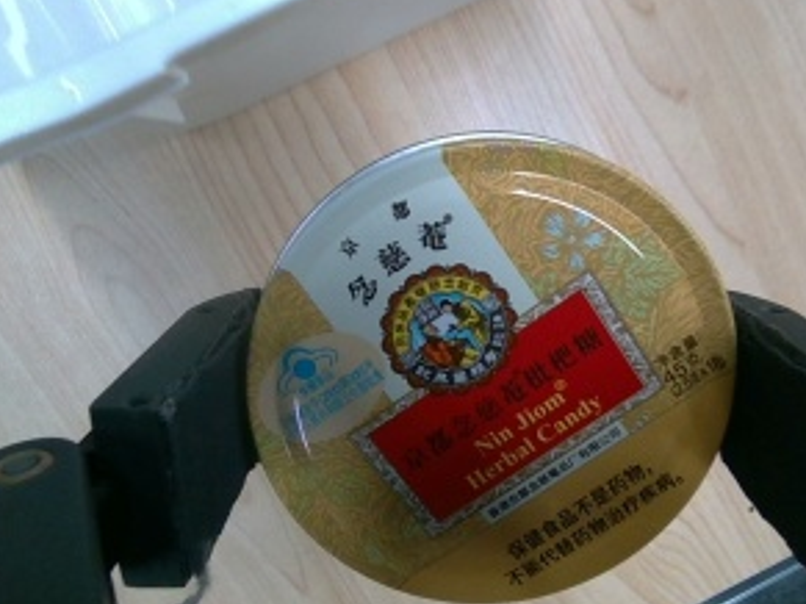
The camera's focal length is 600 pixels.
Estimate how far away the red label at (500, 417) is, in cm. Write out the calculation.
Physical span ≈ 3.5 cm
Edge pixels: (406, 483), (624, 332)
Span in the image = √((624 − 406)² + (483 − 332)²) = 265 px
Distance from the camera = focal length × physical span ÷ span in the image = 600 × 3.5 ÷ 265 = 7.9 cm
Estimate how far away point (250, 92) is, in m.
0.194
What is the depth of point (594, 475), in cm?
8.3
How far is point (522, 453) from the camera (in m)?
0.081
